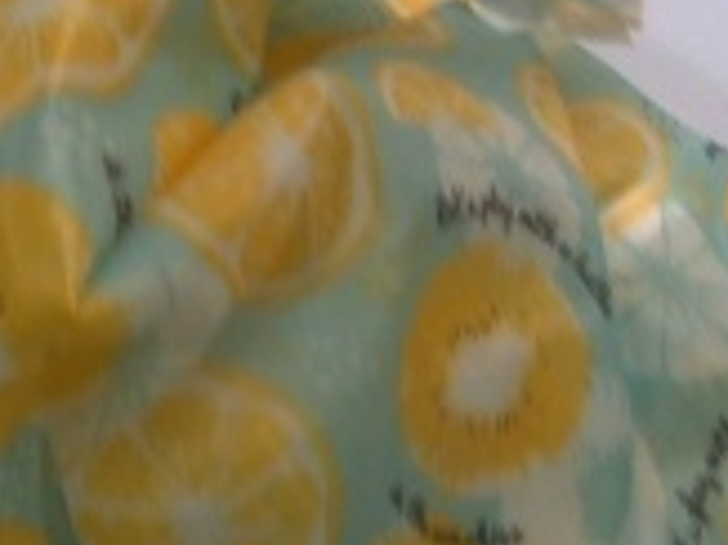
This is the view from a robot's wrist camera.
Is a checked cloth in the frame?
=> No
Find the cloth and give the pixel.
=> (243, 283)
